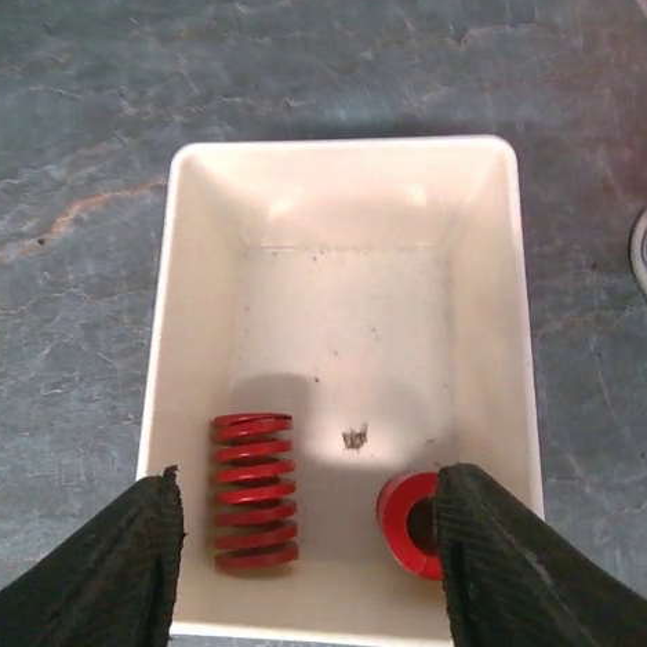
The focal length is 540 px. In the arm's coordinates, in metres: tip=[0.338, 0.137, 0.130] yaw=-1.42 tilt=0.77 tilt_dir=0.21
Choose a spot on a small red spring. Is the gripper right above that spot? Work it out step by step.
Small red spring: at (249, 478)
Spot straight below the gripper: (319, 488)
Offset right in the picture ≈ -0.023 m
Offset up in the picture ≈ 0.003 m
Picture right, in the arm's axes = (cos(yaw), sin(yaw)) = (cos(-1.42), sin(-1.42)) = (0.150, -0.989)
Picture up, in the arm's axes = (-sin(yaw), cos(yaw)) = (0.989, 0.150)
Move = offset right · picture right + offset up · picture up = -0.023 · (0.150, -0.989) + 0.003 · (0.989, 0.150) = (0.000, 0.023) m
Goal = tip + move = (0.338, 0.137) + (0.000, 0.023) = (0.338, 0.160) m
Length of the move = √(0.000² + 0.023²) = 0.023 m
Lined up (within 0.02 m)? 0.023 ≥ 0.02, so no
